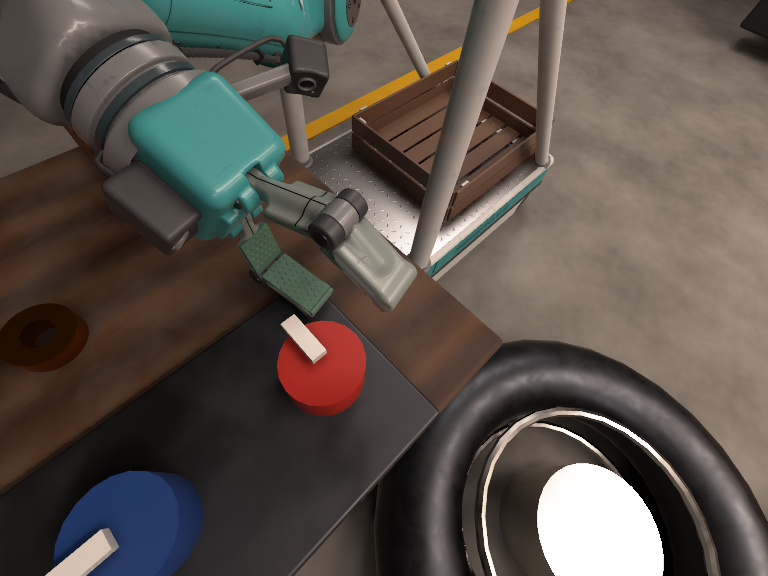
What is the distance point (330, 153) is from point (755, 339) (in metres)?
1.605

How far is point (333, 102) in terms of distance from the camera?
170.2cm

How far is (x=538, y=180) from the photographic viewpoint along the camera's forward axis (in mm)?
1308

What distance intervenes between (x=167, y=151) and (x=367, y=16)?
2.508 meters

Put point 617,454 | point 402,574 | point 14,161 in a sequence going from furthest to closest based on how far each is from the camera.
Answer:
1. point 14,161
2. point 617,454
3. point 402,574

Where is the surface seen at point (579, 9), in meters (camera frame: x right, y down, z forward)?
(1.306, -1.860, 2.395)

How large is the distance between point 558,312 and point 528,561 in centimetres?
74.3

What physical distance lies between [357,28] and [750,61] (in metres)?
2.447

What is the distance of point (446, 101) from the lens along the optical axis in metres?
1.354

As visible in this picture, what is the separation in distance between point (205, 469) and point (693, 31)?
3.548 metres

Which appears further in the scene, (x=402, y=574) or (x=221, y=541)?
(x=402, y=574)

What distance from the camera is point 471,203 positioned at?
1131mm

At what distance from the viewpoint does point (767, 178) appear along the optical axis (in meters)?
1.691

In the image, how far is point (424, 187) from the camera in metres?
1.127

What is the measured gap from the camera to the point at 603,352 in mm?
1182

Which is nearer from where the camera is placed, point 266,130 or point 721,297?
point 266,130

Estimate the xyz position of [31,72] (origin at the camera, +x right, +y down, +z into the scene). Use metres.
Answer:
(-0.142, -0.087, 0.144)

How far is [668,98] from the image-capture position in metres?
1.957

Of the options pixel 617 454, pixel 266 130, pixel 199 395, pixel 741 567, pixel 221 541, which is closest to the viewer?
pixel 266 130

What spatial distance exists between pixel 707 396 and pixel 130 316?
5.013 ft

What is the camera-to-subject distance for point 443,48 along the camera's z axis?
79.42 inches

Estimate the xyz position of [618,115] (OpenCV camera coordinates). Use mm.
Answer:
(1204, -885, 1841)

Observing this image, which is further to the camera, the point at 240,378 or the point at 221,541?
the point at 240,378
